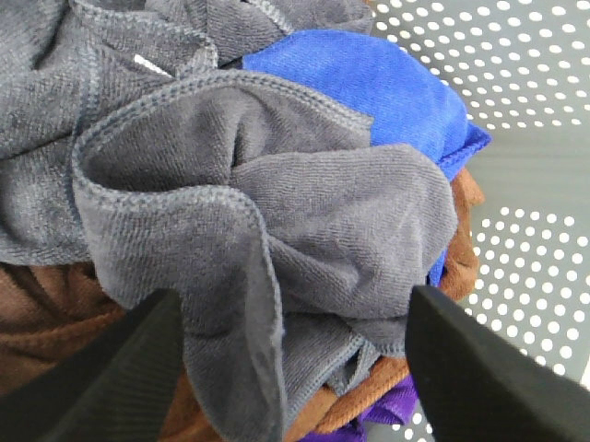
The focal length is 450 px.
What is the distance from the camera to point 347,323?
0.209 meters

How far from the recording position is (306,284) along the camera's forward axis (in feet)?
0.613

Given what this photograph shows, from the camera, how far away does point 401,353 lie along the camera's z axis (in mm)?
185

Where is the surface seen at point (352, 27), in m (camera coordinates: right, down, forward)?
(0.030, -0.088, 0.230)

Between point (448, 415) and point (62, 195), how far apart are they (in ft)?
0.452

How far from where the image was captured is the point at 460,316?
0.100 meters

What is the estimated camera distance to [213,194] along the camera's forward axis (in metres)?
0.147

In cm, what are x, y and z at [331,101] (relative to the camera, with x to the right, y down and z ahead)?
(1.5, -3.8, 17.3)

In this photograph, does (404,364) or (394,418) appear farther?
(394,418)

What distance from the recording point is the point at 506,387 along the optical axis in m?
0.074

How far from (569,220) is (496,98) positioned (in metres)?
0.084

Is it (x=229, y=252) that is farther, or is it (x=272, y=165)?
(x=272, y=165)

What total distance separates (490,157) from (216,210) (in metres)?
0.225

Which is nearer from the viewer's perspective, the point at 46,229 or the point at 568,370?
the point at 46,229

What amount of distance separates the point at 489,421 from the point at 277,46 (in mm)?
169

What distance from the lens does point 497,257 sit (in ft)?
0.965

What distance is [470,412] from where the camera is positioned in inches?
3.37
